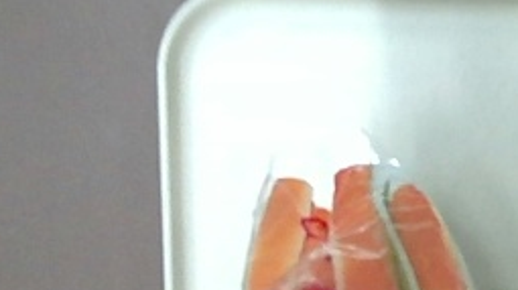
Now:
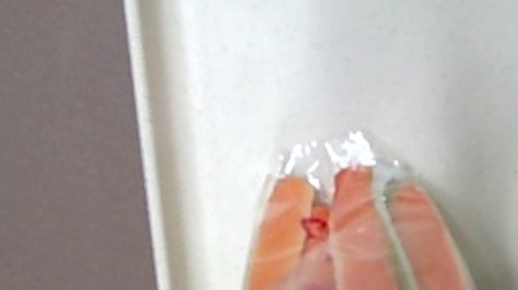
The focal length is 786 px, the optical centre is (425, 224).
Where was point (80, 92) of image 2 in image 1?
[119, 165]
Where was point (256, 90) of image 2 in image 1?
[240, 173]
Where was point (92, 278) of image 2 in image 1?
out of view
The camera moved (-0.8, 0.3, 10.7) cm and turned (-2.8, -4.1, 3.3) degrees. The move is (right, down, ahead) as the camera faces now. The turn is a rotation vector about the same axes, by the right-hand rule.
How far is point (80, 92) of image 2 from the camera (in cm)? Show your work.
Same point in image 1: (119, 165)
Lens distortion: small
With the camera's turn undone = (119, 165) rotated by (2.8, 4.1, -3.3) degrees = (177, 144)
Parallax in x = 177 − 80 = 97 px
Pixels from centre = 177 − 425 = -248 px
Depth = (focal length × move right − pixels from centre × move ahead) / parallax = (786 × (-0.8) − (-248) × 10.7) / 97 = (-628.8 − (-2653.6)) / 97 = 2024.8 / 97 = 20.9 cm
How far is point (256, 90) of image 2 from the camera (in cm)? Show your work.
Same point in image 1: (240, 173)
Lens distortion: small
With the camera's turn undone = (240, 173) rotated by (2.8, 4.1, -3.3) degrees = (294, 144)
Parallax in y = 144 − 90 = 54 px
Pixels from centre = 144 − 224 = -80 px
Depth = (focal length × move down − pixels from centre × move ahead) / parallax = (786 × 0.3 − (-80) × 10.7) / 54 = (235.8 − (-856)) / 54 = 1091.8 / 54 = 20.2 cm
